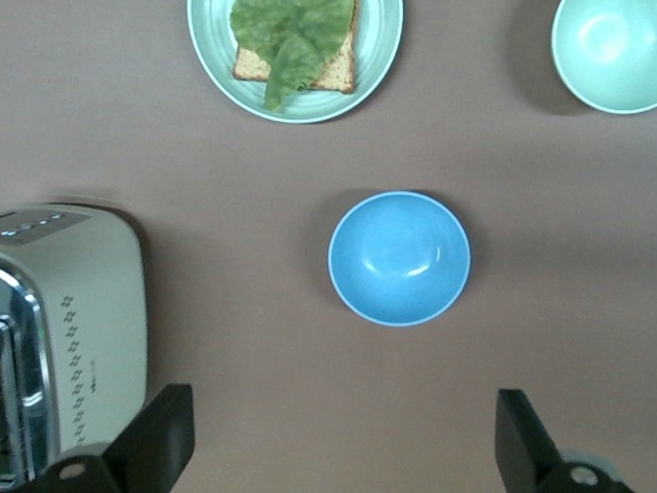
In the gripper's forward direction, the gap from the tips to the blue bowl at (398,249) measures 37.8 centimeters.
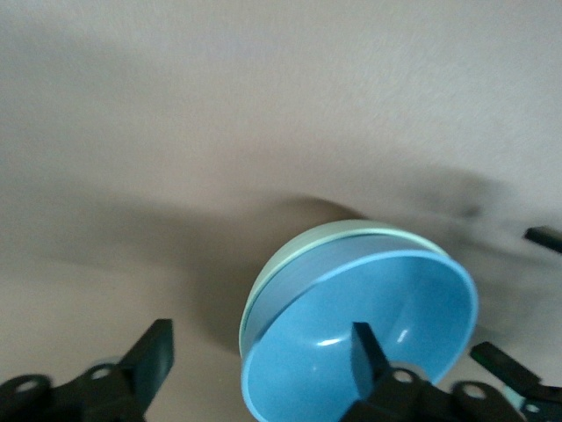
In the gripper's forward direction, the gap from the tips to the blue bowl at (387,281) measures 6.0 centimeters.
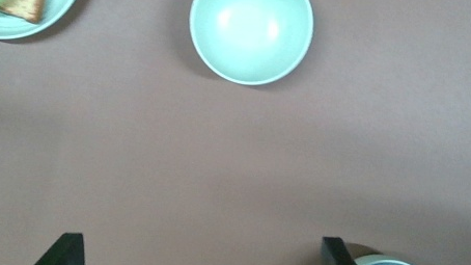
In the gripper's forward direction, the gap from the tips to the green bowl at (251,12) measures 33.4 centimeters.
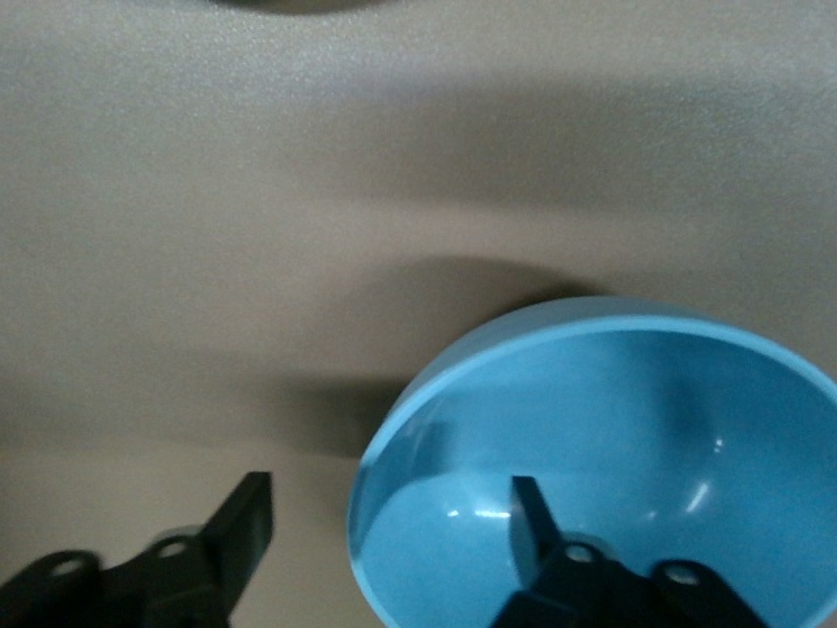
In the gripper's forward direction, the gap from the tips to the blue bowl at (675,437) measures 1.0 centimeters.
